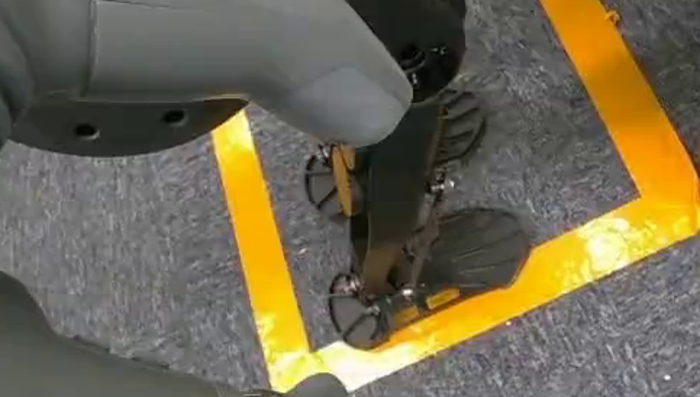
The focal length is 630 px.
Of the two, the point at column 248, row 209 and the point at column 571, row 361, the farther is the point at column 248, row 209.
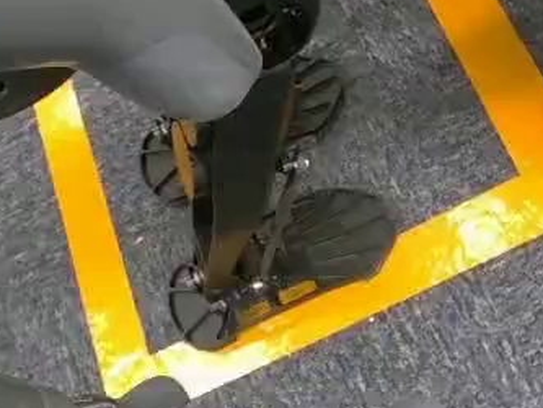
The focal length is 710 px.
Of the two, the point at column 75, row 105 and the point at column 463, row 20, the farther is the point at column 75, row 105.
